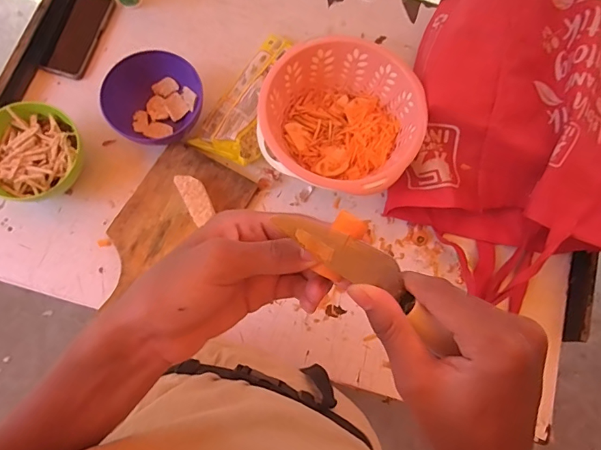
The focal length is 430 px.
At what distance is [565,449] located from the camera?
1315mm

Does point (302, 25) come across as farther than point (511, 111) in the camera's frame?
Yes

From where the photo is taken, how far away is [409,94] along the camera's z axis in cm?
65.7

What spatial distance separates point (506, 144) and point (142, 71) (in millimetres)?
575

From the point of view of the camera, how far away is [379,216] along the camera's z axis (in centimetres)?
69.7

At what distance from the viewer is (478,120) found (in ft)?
2.044

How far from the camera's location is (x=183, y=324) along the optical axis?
0.757ft

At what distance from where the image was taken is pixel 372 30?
78.4cm

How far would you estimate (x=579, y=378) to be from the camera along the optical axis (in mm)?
1395

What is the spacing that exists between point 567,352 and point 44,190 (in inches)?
61.56

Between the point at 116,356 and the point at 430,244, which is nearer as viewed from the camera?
the point at 116,356

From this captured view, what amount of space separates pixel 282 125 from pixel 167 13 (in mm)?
321

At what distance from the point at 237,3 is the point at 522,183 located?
58.8 cm

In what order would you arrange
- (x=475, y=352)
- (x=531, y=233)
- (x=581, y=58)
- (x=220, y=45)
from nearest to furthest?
(x=475, y=352) < (x=581, y=58) < (x=531, y=233) < (x=220, y=45)

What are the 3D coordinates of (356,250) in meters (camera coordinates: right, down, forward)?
(0.031, 0.014, 0.234)

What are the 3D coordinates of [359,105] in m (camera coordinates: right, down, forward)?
(0.098, -0.198, 0.710)

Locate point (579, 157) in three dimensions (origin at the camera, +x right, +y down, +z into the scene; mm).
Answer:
(402, -98, 616)

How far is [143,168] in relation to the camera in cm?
69.6

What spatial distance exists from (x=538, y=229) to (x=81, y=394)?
65.0 centimetres

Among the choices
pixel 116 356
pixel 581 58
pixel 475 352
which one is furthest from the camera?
pixel 581 58

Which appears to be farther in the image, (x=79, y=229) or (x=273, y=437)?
(x=79, y=229)

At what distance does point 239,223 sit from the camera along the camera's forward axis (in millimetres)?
252

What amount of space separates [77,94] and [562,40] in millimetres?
783
